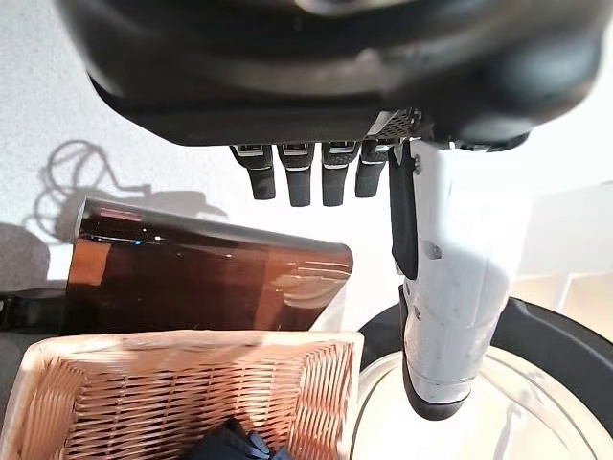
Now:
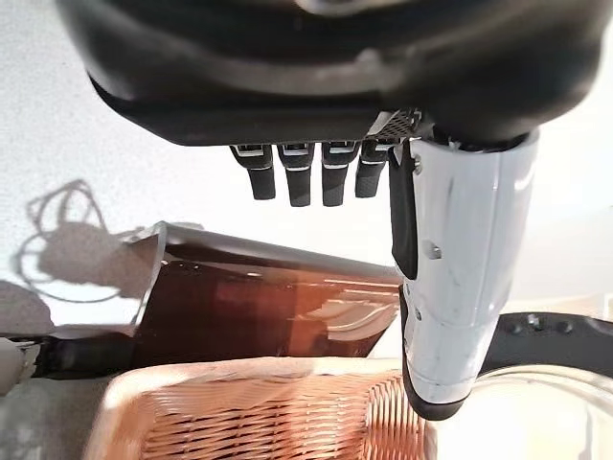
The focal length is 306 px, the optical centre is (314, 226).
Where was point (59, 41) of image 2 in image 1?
out of view
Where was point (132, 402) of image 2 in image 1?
[49, 366]
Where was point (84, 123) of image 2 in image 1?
[43, 81]
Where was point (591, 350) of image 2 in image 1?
[516, 329]
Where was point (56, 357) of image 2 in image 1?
[20, 314]
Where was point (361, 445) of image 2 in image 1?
[293, 403]
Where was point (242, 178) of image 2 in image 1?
hidden
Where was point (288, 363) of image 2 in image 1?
[212, 333]
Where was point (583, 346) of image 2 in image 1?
[510, 325]
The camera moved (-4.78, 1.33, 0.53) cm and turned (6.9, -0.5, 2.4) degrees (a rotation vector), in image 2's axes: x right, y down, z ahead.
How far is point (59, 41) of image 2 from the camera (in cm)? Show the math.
Match in image 1: out of view, so can't triangulate
Estimated depth ≈ 42.3 cm
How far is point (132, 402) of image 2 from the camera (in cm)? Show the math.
Match in image 1: (49, 366)
Lens distortion: small
With the camera's turn undone = (49, 366) rotated by (-6.9, 0.5, -2.4) degrees = (43, 424)
Disparity in x = 43 - 132 = -89 px
Pixels from centre = 43 - 314 = -271 px
Depth = (focal length · move right - pixels from centre · move ahead) / disparity = (306 · (-4.78) - (-271) · 0.53) / (-89) = (-1462.68 - (-143.63)) / (-89) = -1319.05 / (-89) = 14.8 cm
